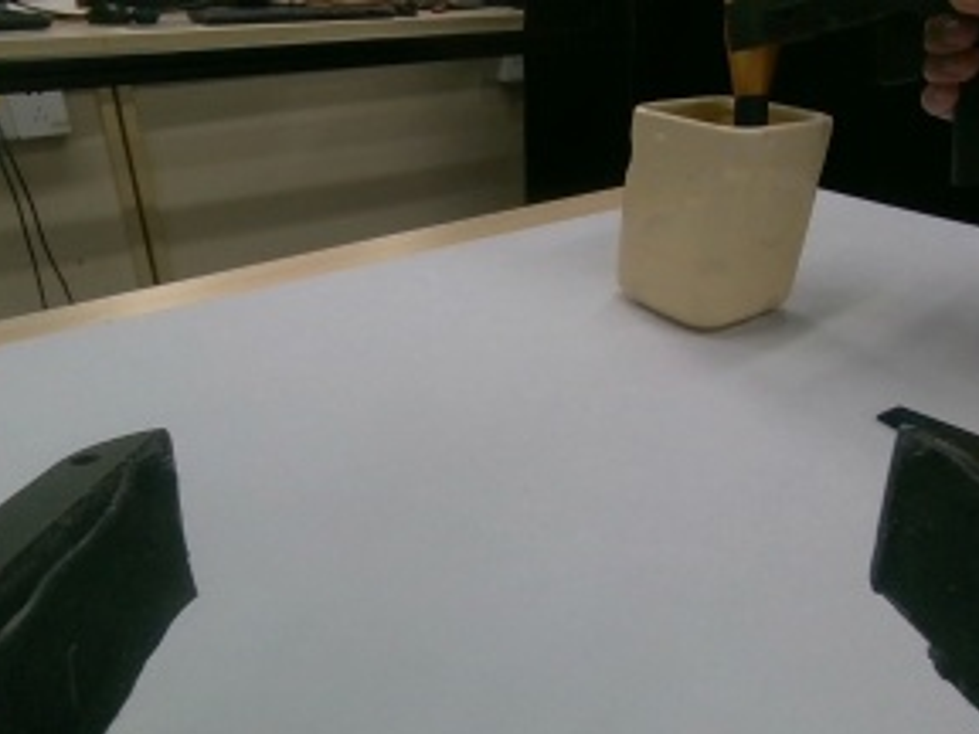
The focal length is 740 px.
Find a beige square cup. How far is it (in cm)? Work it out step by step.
Location: (722, 178)
Edges: (622, 196), (803, 228)
Span in pixels = √((803 - 622)² + (228 - 196)²) = 184 px
Actual span ≈ 9.7 cm
Depth = focal length × actual span / span in pixels = 740 × 9.7 / 184 = 39.0 cm
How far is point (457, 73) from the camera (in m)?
1.72
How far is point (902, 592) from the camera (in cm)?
8.6
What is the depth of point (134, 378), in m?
0.36
